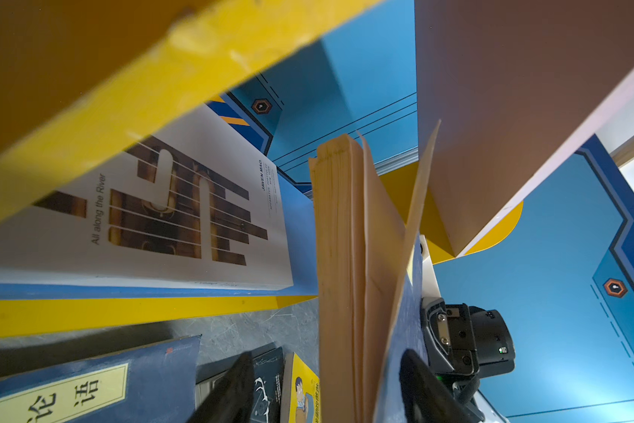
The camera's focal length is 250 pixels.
Question: What planar move lines the claw up with the white book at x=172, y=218, no forward motion? A rough figure will do. Reply in plain English.
Answer: Go 11 cm left and 1 cm up.

Question: Left of the end effector or right of it, where's the yellow label at x=32, y=419? Reply in plain English.
Answer: The yellow label at x=32, y=419? left.

Question: How far above or below the gripper's pointing line does the yellow label at x=32, y=419 sit in the in-hand camera? A rough figure will do. Reply in plain English.
Answer: Shift 12 cm down to line up.

